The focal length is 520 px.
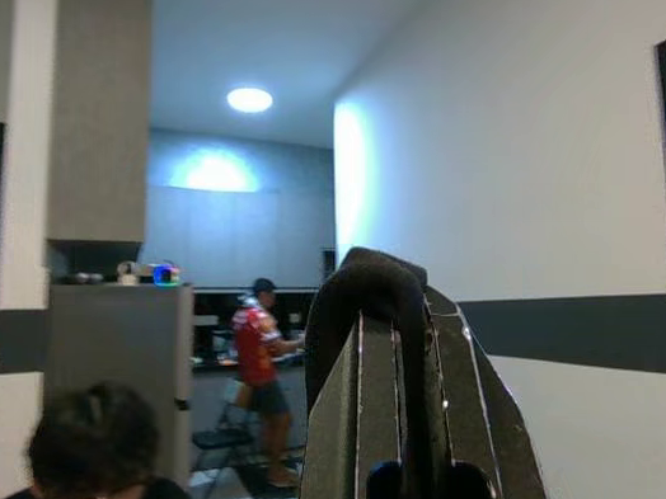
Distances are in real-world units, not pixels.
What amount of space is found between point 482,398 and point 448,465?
1.2 cm

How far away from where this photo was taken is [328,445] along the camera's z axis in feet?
0.233

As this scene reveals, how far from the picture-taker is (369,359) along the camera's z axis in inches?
3.19

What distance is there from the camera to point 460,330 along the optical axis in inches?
3.37

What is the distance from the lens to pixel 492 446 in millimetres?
67

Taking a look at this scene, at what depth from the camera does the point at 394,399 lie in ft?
0.244

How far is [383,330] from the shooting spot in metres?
0.088

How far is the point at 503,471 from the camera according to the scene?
65 mm

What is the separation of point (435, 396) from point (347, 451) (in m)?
0.016

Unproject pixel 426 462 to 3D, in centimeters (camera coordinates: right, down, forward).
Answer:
(1.3, 3.0, 7.2)

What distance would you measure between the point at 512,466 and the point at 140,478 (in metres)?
0.821

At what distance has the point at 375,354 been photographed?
0.269 ft

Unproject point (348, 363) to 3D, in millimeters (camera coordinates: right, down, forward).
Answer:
(2, 18, 81)

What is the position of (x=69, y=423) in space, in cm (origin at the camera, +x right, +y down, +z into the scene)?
(-36.5, 24.2, 73.9)

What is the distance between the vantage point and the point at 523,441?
0.069m
